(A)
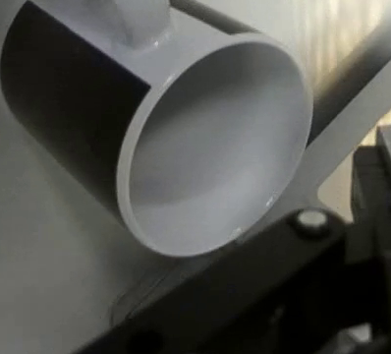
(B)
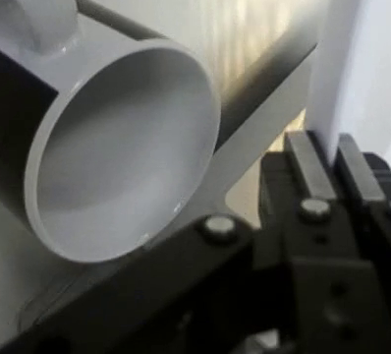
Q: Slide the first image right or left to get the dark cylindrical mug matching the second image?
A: left
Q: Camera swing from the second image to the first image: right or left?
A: left
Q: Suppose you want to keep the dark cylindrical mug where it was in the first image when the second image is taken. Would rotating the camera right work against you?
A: yes
